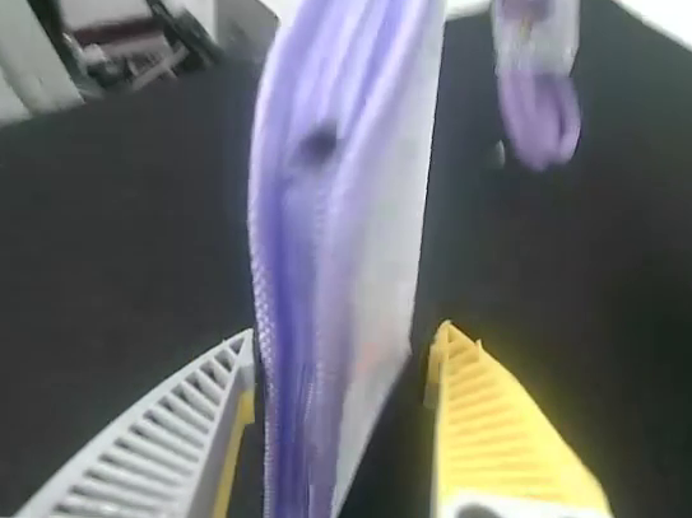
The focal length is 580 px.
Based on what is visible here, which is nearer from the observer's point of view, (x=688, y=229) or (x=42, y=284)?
(x=42, y=284)

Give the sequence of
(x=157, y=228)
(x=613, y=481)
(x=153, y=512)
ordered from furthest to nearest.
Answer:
(x=157, y=228) → (x=613, y=481) → (x=153, y=512)

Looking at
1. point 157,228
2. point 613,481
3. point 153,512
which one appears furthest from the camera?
point 157,228

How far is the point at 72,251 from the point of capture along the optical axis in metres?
0.329

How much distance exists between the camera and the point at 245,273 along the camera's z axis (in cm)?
33.4

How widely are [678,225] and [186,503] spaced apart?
0.404m

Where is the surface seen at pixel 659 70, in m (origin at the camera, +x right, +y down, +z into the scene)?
(0.281, -0.169, 0.533)

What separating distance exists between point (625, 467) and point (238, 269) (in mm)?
222

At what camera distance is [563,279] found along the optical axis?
1.171 ft

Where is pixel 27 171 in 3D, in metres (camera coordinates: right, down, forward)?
(-0.205, -0.056, 0.365)

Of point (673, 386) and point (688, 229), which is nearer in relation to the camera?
point (673, 386)

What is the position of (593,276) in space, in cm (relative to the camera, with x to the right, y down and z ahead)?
(15.0, 1.1, 36.0)

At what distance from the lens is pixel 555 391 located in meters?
0.305

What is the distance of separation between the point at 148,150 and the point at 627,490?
34.1cm

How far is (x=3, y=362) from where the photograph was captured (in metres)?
0.281

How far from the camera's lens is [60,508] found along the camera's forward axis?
78mm

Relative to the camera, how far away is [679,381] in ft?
1.045

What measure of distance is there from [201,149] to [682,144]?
1.201 ft

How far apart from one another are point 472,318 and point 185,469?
258 mm

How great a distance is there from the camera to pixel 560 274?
0.359 m

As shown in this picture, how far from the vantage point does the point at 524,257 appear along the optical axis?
365 mm

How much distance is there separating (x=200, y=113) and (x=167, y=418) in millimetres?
359

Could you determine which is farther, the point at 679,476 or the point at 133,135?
the point at 133,135
